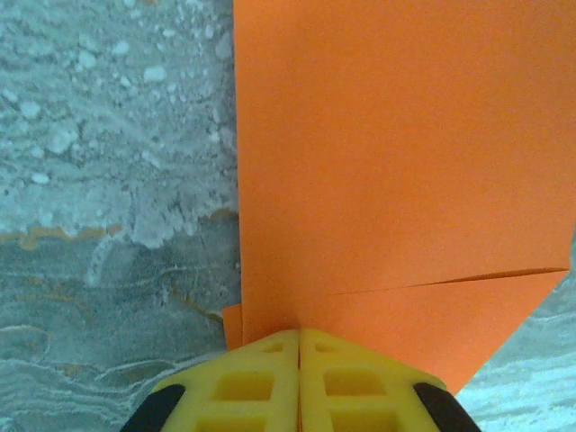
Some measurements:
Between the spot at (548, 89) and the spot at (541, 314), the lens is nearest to the spot at (548, 89).
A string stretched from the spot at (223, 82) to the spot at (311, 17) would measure 2.3 cm.
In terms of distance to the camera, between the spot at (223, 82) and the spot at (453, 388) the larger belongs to the spot at (453, 388).
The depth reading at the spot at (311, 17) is 7.4 cm.
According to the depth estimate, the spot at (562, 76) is 9.1 cm from the camera.
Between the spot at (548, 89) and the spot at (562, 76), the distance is 0.5 cm.
